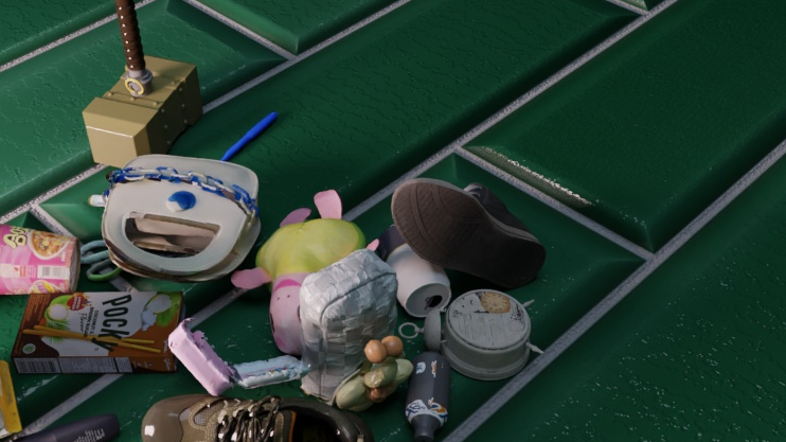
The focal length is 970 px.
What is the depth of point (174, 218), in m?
1.16
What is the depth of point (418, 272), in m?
1.14
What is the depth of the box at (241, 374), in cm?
101.6
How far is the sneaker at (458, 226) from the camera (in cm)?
116.2
